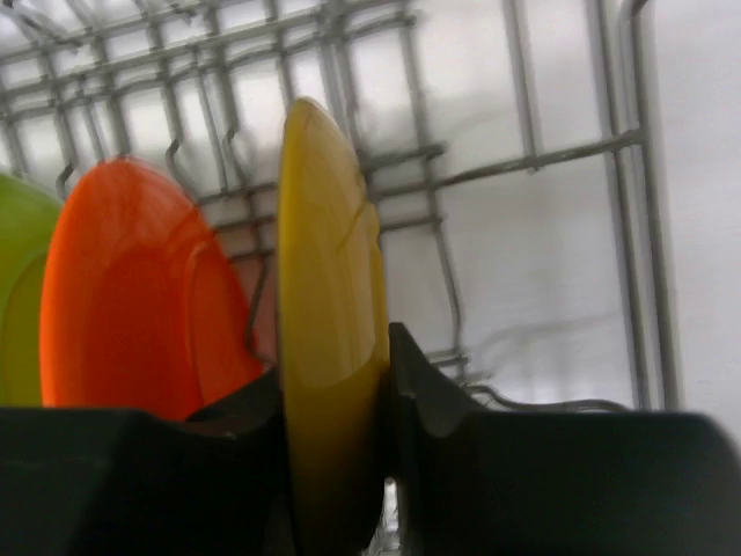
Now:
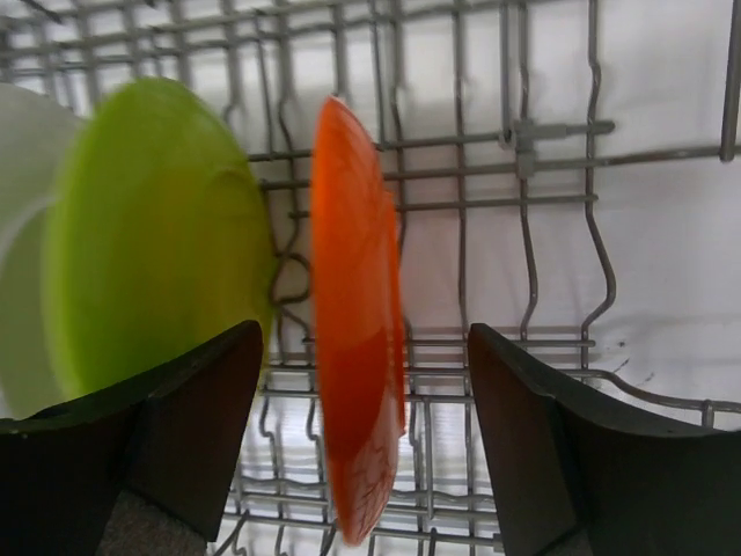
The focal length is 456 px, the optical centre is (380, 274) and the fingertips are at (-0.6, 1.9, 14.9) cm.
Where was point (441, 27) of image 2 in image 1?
[267, 69]
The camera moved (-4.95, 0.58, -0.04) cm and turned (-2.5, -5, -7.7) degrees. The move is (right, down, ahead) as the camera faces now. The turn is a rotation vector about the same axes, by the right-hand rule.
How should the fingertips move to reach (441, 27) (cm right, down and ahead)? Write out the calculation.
Same point in image 1: (267, 69)
Lens distortion: small
Without the rotation = (267, 69) rotated by (2.5, 5, 7.7) degrees = (336, 37)
Parallax in x = 336 - 441 = -105 px
Pixels from centre = 336 - 380 = -44 px
Depth = (focal length * move right - pixels from centre * move ahead) / parallax = (456 * (-4.95) - (-44) * (-0.04)) / (-105) = (-2257.2 - 1.76) / (-105) = -2258.96 / (-105) = 21.5 cm
Right of the camera ≈ 2.9 cm
Down from the camera ≈ -11.8 cm
Offset = (right, down, depth) - fingertips = (2.9, -11.8, 21.5) - (-0.6, 1.9, 14.9) = (3.5, -13.7, 6.6) cm
Between the fingers? no
